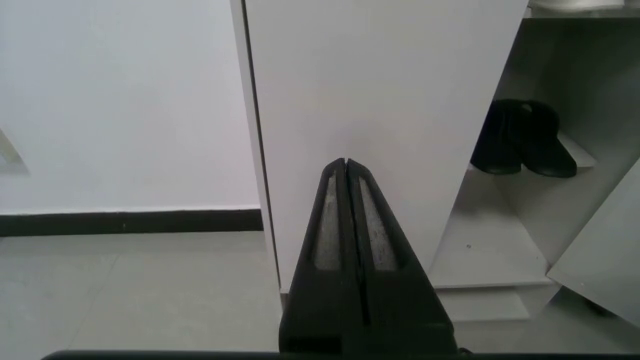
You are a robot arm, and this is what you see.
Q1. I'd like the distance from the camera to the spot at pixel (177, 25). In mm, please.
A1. I'd estimate 461mm.

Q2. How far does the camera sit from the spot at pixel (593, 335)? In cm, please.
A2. Looks like 57cm.

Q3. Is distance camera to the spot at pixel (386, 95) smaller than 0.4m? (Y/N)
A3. Y

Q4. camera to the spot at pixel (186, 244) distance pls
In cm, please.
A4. About 69cm from the camera.

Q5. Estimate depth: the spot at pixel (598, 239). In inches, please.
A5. I'd say 17in.

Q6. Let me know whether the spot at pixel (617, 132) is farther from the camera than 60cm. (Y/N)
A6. N

